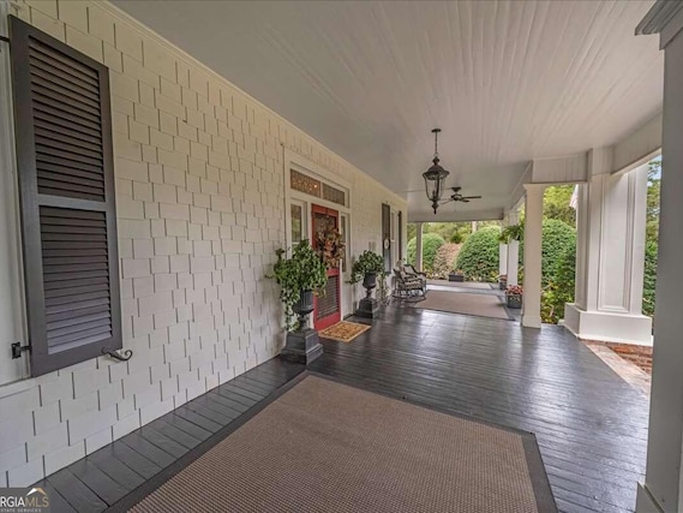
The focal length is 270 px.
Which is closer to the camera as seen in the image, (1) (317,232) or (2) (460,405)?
(2) (460,405)

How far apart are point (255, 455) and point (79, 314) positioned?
4.51 feet

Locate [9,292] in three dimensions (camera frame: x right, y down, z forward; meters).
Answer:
(-1.72, 0.19, 1.53)

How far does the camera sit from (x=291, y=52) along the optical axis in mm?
2114

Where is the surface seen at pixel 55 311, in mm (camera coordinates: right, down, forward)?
(-1608, 314, 1649)

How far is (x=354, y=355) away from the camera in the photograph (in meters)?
3.40

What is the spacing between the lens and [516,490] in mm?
1432

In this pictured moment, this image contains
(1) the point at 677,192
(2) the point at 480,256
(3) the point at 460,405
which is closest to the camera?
(1) the point at 677,192

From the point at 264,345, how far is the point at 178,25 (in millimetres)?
2948

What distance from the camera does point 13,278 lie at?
1.54 metres

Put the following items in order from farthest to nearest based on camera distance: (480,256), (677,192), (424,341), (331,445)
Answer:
(480,256)
(424,341)
(331,445)
(677,192)

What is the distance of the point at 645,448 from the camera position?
1.71m

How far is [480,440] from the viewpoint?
182 centimetres

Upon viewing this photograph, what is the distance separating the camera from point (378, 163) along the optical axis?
4.93 meters

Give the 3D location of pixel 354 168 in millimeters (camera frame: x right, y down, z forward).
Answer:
(284, -1693, 5256)

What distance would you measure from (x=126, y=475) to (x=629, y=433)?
3.38 metres

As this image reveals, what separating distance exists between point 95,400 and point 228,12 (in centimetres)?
265

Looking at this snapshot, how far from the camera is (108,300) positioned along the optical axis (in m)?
1.87

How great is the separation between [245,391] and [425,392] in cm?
169

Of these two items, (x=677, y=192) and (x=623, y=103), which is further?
(x=623, y=103)

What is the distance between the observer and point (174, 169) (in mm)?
2297

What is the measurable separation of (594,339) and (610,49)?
3.71m

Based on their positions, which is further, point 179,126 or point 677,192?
point 179,126
